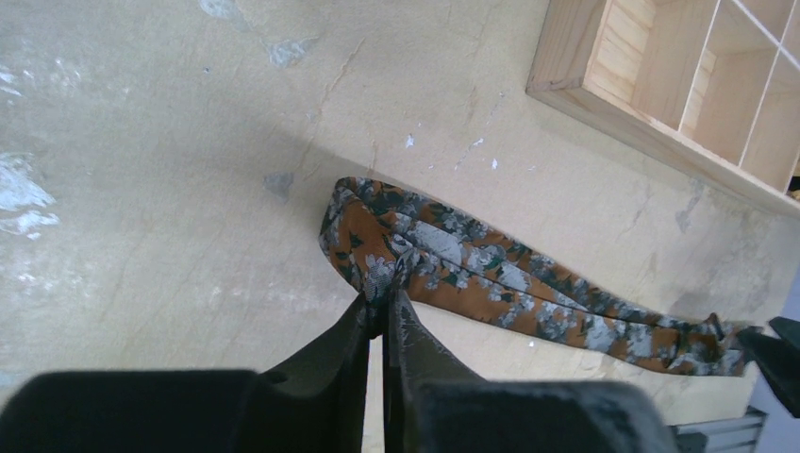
What's the straight-line gap from fingertip to the fabric at pixel (421, 233)? [cm] Leave out the unit. -> 12.0
What's the straight-line gap from fingertip to the wooden tray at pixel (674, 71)? [cm] Leave out the unit. -> 30.9
